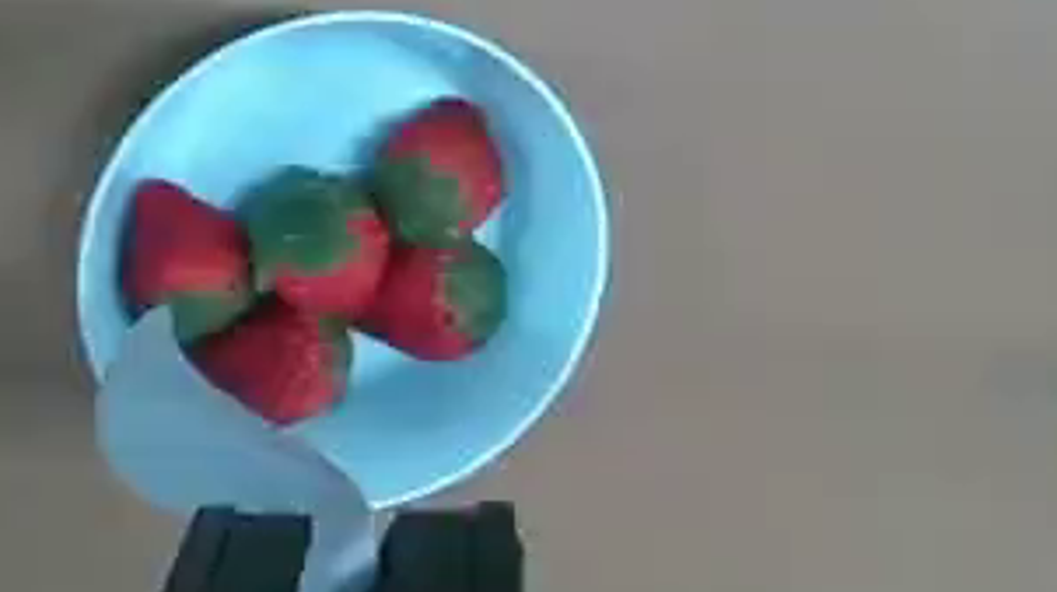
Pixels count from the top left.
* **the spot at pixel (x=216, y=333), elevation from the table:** 0.028 m
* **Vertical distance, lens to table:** 0.323 m
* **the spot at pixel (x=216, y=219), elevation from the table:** 0.022 m
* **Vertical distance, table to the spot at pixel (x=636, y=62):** 0.000 m
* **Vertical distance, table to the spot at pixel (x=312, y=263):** 0.042 m
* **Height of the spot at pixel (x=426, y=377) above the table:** 0.022 m
